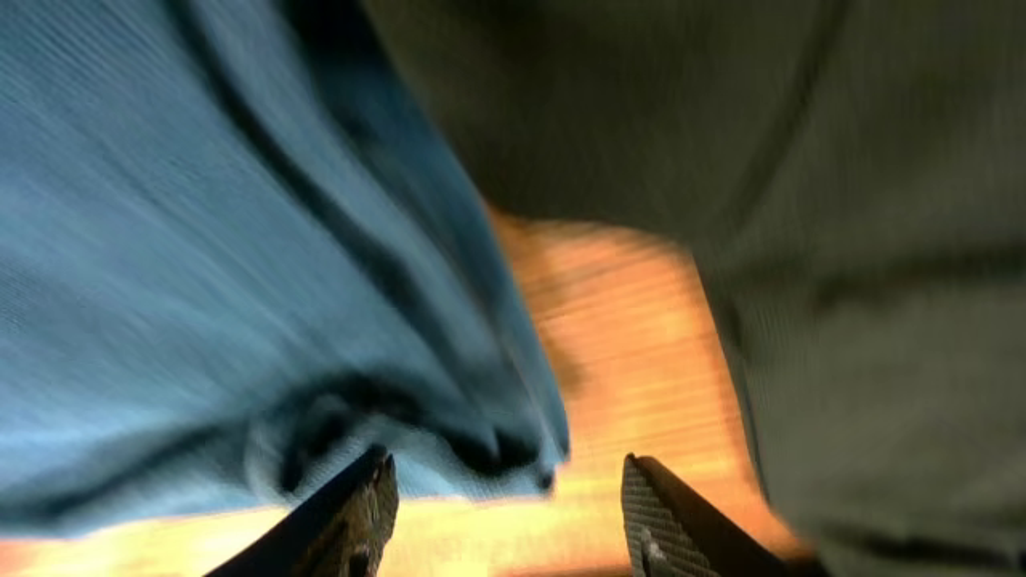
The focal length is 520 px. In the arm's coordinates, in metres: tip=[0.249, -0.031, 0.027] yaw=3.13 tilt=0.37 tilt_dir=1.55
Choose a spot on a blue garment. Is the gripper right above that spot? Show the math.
Blue garment: pixel (265, 321)
Going straight down, the gripper lands at: (509, 333)
Gap right in the image ~ -0.057 m
Gap up in the image ~ 0.000 m
Image right, in the arm's axes = (cos(yaw), sin(yaw)) = (cos(3.13), sin(3.13)) = (-1.000, 0.012)
Image up, in the arm's axes = (-sin(yaw), cos(yaw)) = (-0.012, -1.000)
Move = gap right * image right + gap up * image up = -0.057 * (-1.000, 0.012) + 0.000 * (-0.012, -1.000) = (0.057, -0.001) m
Goal = tip + move = (0.249, -0.031) + (0.057, -0.001) = (0.306, -0.032) m
Distance to move = sqrt(0.057**2 + (-0.001)**2) = 0.057 m
Lined up (within 0.02 m)? 0.057 >= 0.02, so no
